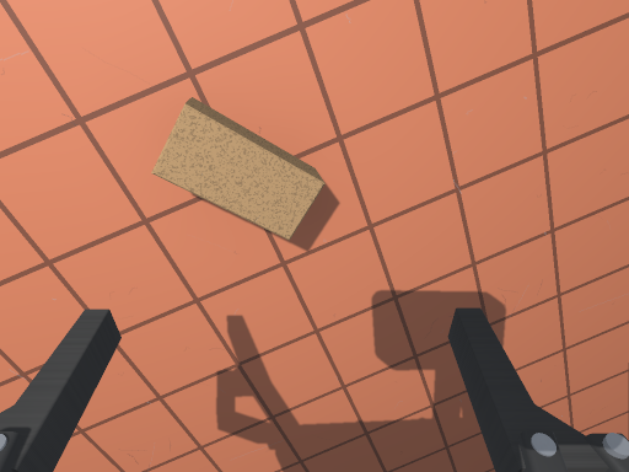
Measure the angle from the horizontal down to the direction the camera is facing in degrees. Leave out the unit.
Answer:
63
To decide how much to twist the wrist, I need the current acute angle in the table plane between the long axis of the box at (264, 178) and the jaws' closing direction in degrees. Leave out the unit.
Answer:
32
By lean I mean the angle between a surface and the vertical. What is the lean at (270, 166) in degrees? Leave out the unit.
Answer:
90
